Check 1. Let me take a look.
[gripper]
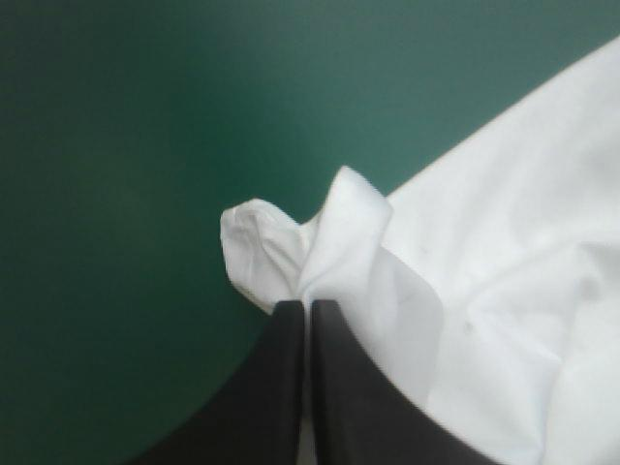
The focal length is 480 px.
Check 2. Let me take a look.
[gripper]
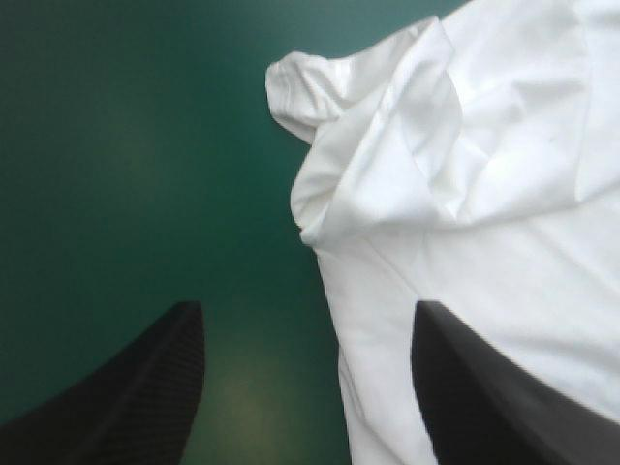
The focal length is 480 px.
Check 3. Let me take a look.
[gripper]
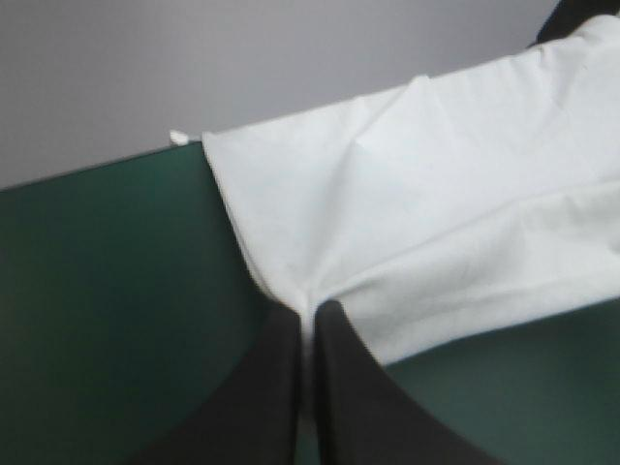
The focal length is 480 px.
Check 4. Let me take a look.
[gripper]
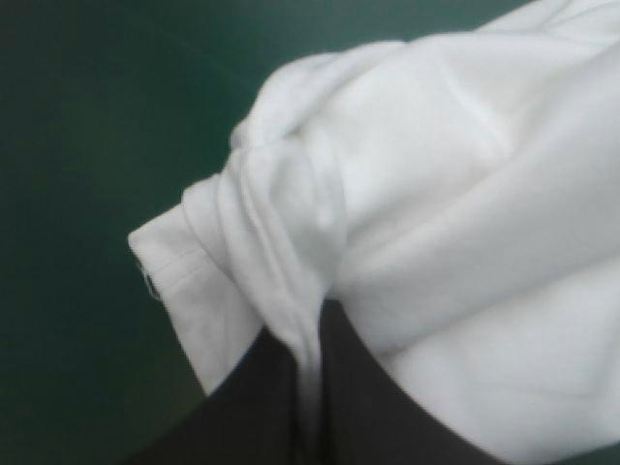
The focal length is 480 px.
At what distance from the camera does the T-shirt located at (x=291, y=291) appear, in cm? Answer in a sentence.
The distance between the lens and the T-shirt located at (x=291, y=291) is 10.5 centimeters.
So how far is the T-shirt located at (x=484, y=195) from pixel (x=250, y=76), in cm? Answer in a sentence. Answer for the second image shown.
Going straight from the T-shirt located at (x=484, y=195) to pixel (x=250, y=76) covers 19.0 centimeters.
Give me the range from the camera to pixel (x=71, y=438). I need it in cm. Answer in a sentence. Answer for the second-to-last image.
The scene depth at pixel (x=71, y=438) is 33.2 centimeters.
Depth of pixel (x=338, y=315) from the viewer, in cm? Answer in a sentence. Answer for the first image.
From the lens, pixel (x=338, y=315) is about 10.6 centimeters away.
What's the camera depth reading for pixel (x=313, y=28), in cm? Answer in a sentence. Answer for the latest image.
Pixel (x=313, y=28) lies at roughly 16.0 centimeters from the camera.
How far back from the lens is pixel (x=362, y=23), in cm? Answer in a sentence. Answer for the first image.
The distance between the lens and pixel (x=362, y=23) is 25.7 centimeters.
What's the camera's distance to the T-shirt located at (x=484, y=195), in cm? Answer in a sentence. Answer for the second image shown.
The T-shirt located at (x=484, y=195) is at a depth of 31.1 centimeters.
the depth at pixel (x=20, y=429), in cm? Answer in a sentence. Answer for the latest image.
Relative to the camera, pixel (x=20, y=429) sits at a depth of 16.6 centimeters.
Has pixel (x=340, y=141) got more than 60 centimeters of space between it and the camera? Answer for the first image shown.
no
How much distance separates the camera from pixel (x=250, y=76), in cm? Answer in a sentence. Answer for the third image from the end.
Along the camera's viewing axis, pixel (x=250, y=76) is 36.3 centimeters out.
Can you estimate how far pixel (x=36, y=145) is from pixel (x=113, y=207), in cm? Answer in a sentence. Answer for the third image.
Measured point to point, pixel (x=113, y=207) and pixel (x=36, y=145) are 10.1 centimeters apart.
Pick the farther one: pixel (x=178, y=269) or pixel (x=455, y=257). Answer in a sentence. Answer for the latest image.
Given pixel (x=178, y=269) and pixel (x=455, y=257), the farther one from the lens is pixel (x=178, y=269).
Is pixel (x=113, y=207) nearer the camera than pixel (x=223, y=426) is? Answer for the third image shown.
no
